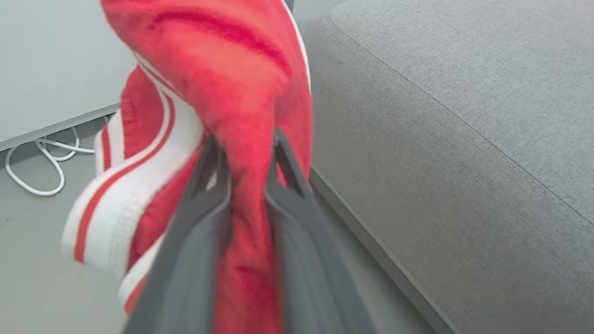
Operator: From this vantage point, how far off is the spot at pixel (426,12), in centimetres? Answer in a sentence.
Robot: Its depth is about 51.6 centimeters.
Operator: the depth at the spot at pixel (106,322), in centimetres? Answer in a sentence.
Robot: I'd say 53.5 centimeters.
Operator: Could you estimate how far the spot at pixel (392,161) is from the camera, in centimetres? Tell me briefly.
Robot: Estimated at 47.1 centimeters.
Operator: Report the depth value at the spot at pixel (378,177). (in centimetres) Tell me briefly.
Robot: 50.1 centimeters or so.
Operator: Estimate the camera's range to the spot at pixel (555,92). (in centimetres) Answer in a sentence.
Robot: It's about 41.9 centimeters away.
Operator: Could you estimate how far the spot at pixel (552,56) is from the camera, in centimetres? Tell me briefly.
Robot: Around 46.2 centimeters.
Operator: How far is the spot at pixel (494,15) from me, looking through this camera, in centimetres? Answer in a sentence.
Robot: The camera is 51.7 centimeters from the spot at pixel (494,15).
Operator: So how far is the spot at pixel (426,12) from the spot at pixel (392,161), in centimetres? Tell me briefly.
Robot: Looks like 21.9 centimeters.
